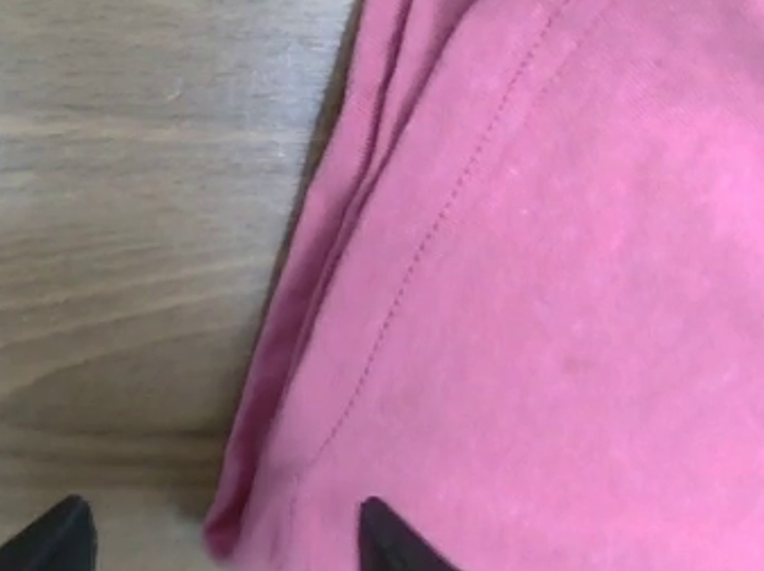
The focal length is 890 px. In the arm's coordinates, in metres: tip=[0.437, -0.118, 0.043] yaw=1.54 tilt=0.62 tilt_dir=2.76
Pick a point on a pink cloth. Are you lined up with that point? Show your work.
Pink cloth: at (626, 297)
Going straight down, the gripper lands at: (195, 468)
Gap right in the picture ~ 0.089 m
Gap up in the picture ~ 0.030 m
Picture right, in the arm's axes = (cos(yaw), sin(yaw)) = (cos(1.54), sin(1.54)) = (0.031, 1.000)
Picture up, in the arm's axes = (-sin(yaw), cos(yaw)) = (-1.000, 0.031)
Move = gap right * picture right + gap up * picture up = 0.089 * (0.031, 1.000) + 0.030 * (-1.000, 0.031) = (-0.027, 0.090) m
New position = tip + move = (0.437, -0.118) + (-0.027, 0.090) = (0.410, -0.028) m
Distance to move = sqrt((-0.027)**2 + 0.090**2) = 0.094 m
Lined up (within 0.02 m)? 0.094 >= 0.02, so no
